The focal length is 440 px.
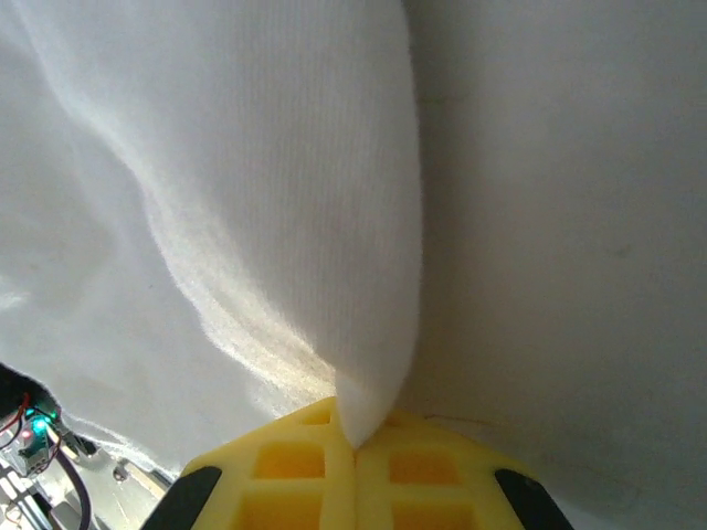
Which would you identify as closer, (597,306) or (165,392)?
(597,306)

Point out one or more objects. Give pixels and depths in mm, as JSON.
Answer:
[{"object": "inside-out t-shirt", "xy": [221, 166], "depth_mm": 76}]

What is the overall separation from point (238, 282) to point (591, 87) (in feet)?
0.221

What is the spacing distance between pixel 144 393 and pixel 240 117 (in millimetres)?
136

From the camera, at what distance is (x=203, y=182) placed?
8.0 cm

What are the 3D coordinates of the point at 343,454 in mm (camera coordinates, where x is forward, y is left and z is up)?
(68, 1, -30)

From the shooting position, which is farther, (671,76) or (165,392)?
(165,392)

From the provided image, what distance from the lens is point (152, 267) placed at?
13.0 centimetres

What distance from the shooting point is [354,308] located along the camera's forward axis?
73 millimetres

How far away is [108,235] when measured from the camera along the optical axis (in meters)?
0.137

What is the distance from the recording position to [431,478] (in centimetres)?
7.1

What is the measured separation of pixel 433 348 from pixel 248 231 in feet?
0.134

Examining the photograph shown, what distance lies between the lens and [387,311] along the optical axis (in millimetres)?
72

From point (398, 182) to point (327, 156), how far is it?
0.037 ft

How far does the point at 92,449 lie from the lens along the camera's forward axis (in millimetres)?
303

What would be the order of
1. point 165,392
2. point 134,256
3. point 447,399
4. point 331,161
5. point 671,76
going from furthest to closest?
point 165,392 > point 134,256 > point 447,399 > point 331,161 > point 671,76

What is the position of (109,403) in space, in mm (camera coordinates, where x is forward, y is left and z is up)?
(176, 99, -57)

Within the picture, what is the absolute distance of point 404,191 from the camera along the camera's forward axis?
0.066 meters
